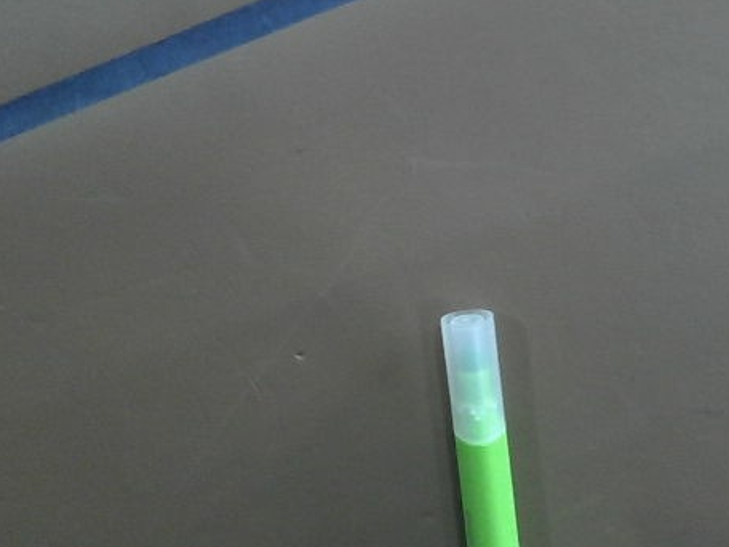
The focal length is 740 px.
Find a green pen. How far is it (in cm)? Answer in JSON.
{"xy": [467, 330], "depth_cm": 21.4}
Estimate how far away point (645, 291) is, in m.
0.221
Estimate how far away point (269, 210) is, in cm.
21.8
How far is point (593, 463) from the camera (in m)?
0.228
